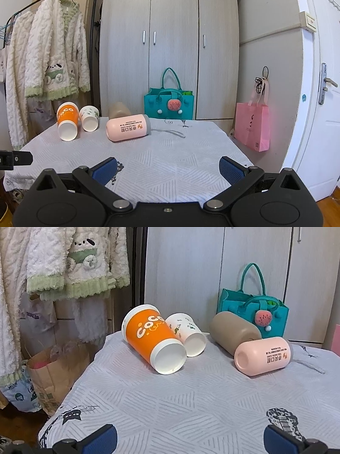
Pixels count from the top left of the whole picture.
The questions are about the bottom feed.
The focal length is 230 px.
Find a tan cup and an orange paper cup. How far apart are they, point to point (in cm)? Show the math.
Tan cup: pixel (232, 332), depth ≈ 42.1 cm
Orange paper cup: pixel (151, 336), depth ≈ 36.3 cm
Gap across the image ≈ 14.4 cm
Depth gap = 42.1 - 36.3 = 5.8 cm
Straight-line distance = √(gap across the image² + depth gap²) = √(14.4² + 5.8²) = 15.5 cm
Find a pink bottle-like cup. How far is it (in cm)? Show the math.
Location: (263, 354)
Opposite edges: (259, 339), (265, 372)
Apparent span = √((265 - 259)² + (372 - 339)²) = 34 px
Real span ≈ 5.8 cm
Distance from the camera = focal length × real span / apparent span = 230 × 5.8 / 34 = 39.2 cm
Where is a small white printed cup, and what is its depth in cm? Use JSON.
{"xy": [188, 334], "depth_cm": 41.6}
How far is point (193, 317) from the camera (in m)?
1.06
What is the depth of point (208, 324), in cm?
108.3
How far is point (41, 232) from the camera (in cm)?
44.6
